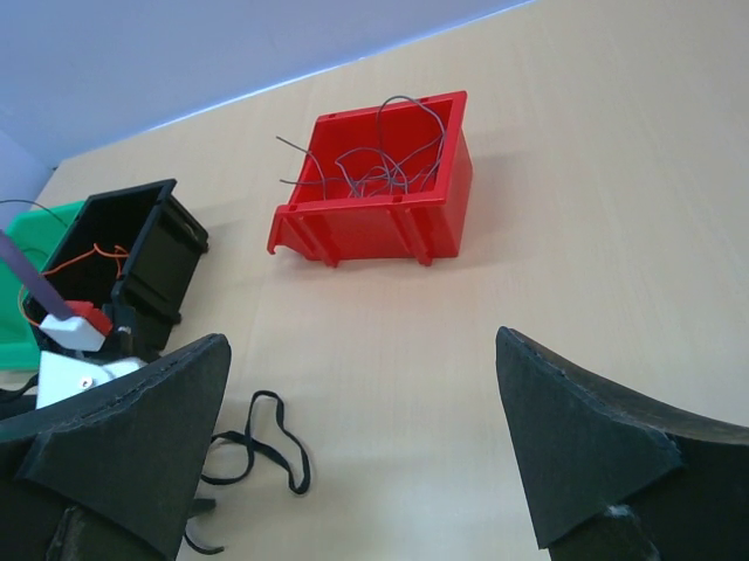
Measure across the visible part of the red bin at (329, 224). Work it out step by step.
Physical size ≈ 13.0 cm
Opposite edges: (369, 108), (371, 257)
Size in pixels = √((371 − 369)² + (257 − 108)²) = 149 px
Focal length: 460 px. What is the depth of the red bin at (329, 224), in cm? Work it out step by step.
Depth = focal length × physical size / size in pixels = 460 × 13.0 / 149 = 40.1 cm
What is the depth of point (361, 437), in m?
0.320
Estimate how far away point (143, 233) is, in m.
0.426
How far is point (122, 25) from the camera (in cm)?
60.8
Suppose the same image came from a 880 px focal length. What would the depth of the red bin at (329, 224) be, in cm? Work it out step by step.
Depth = focal length × physical size / size in pixels = 880 × 13.0 / 149 = 76.8 cm
